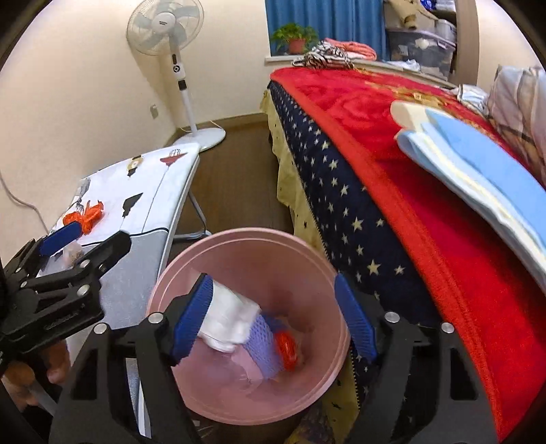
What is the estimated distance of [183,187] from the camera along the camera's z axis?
386mm

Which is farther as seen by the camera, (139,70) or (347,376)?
(139,70)

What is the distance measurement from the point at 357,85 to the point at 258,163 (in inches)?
29.64

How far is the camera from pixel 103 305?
0.711ft

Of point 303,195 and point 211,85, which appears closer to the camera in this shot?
point 303,195

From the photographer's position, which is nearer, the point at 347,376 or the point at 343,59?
the point at 347,376

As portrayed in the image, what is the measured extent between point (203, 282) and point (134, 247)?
263 mm

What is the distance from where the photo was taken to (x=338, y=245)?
0.213 metres

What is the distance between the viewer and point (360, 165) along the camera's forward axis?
0.580 ft

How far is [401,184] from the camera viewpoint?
14.4 centimetres

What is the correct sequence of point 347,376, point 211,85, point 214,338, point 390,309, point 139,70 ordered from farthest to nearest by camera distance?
1. point 211,85
2. point 139,70
3. point 214,338
4. point 347,376
5. point 390,309

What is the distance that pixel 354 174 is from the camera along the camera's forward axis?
0.587 ft

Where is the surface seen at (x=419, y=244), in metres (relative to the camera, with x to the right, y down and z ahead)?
(0.093, 0.013, 0.109)

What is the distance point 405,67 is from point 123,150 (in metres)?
2.080

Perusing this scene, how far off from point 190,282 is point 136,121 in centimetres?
105.6

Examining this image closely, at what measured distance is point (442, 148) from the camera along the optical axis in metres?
0.120

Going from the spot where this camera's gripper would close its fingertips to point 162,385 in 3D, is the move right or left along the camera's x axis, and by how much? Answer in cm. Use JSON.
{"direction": "left", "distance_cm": 3.3}

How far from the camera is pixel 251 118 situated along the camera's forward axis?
1428 millimetres

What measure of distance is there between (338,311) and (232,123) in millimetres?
1539

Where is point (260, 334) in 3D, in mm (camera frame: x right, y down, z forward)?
(-22, 197, 337)

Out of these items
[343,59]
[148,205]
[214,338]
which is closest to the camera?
[214,338]

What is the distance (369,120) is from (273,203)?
0.658 metres

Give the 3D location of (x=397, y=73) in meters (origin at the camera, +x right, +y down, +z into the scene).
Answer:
(1.008, -1.219, 1.142)

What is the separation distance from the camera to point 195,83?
1149 millimetres

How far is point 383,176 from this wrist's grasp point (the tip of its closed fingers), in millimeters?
123

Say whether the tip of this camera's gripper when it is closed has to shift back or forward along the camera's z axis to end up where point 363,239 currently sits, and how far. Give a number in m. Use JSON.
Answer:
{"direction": "forward", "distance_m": 0.024}

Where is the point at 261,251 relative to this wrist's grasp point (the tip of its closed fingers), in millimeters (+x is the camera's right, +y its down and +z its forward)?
(-17, 4, 174)
